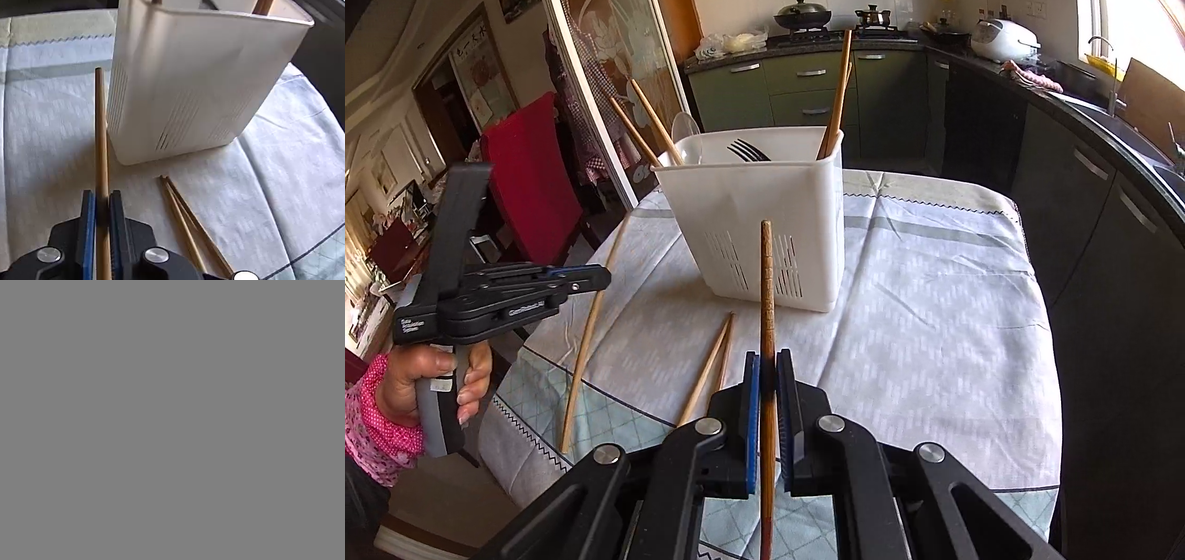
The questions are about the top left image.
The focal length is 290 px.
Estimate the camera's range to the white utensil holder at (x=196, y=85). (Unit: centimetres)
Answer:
19.5 cm.
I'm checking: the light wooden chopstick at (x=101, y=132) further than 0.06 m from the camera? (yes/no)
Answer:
Yes.
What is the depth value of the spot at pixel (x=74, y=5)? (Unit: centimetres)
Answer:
164.8 cm.
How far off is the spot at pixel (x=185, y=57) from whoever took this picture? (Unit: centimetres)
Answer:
16.6 cm.
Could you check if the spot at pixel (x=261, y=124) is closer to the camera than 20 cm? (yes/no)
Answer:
No.
